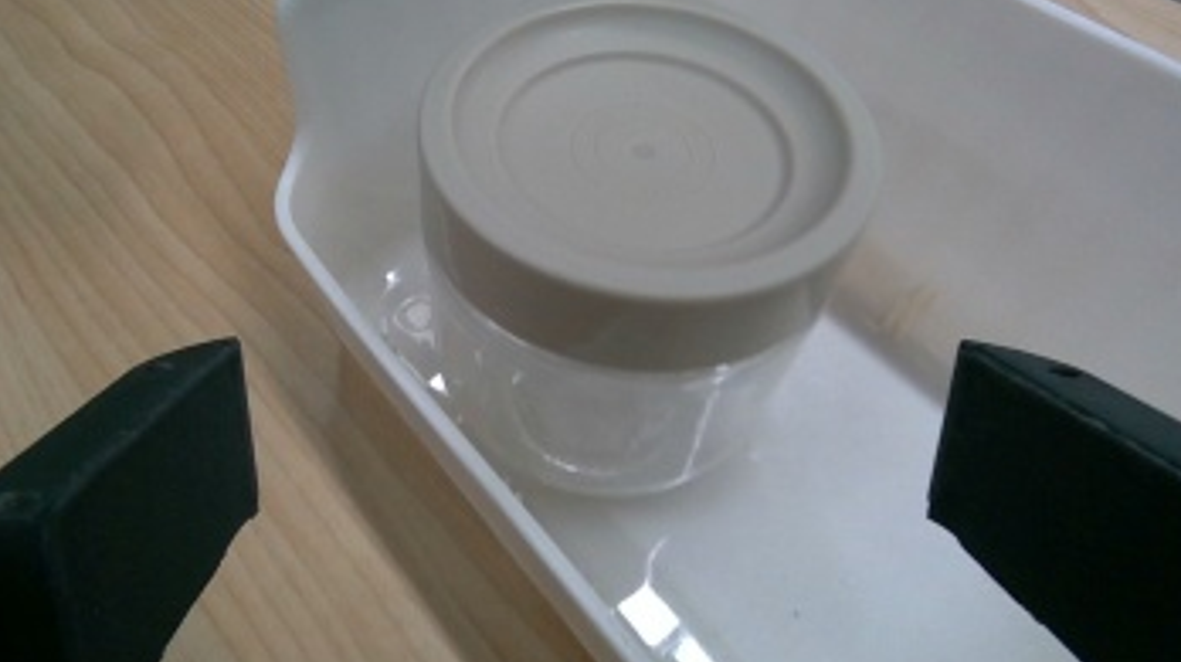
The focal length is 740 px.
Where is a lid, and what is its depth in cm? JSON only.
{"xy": [649, 147], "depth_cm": 13.2}
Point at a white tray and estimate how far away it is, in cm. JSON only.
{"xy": [778, 605], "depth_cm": 16.7}
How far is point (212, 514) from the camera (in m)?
0.08
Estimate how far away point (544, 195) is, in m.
0.12
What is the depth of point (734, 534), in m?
0.18
